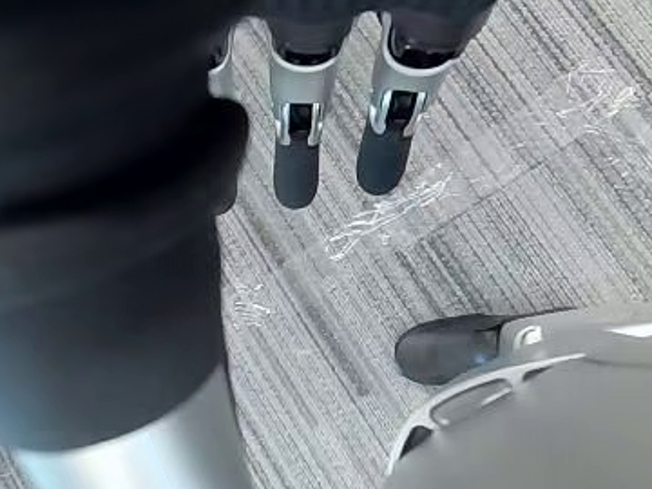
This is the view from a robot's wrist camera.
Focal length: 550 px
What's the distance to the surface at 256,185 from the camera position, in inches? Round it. I'd estimate 24 inches.
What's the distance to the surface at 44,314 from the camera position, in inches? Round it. I'd estimate 2 inches.
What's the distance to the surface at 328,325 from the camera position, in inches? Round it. I'd estimate 23 inches.
